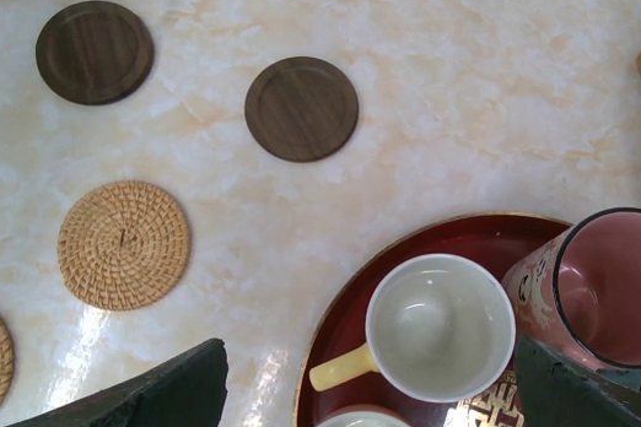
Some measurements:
If the tall pink cup were pushed farther away from the gripper in the camera view, which side of the gripper would it end up on, left or right?
A) left
B) right
Answer:
B
If someone wants to set a spoon beside the tall pink cup on the same side as the gripper, which side, right or left, in the camera's view should they use?
A) left
B) right
Answer:
A
